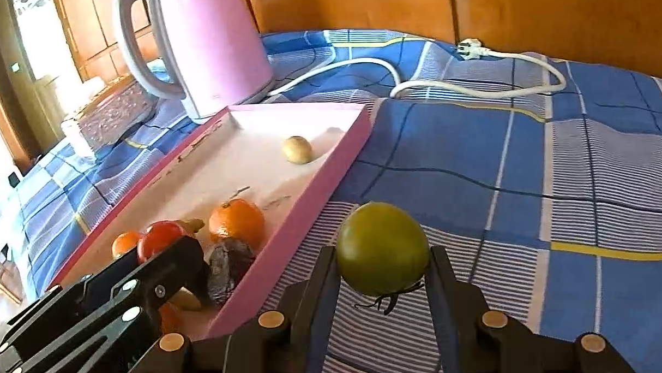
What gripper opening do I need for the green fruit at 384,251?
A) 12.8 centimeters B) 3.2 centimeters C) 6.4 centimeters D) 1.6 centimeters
B
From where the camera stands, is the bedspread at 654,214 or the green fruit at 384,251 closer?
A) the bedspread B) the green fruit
B
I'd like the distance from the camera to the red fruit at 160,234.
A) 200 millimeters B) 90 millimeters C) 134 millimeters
C
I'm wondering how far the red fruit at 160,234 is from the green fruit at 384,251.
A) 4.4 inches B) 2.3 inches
A
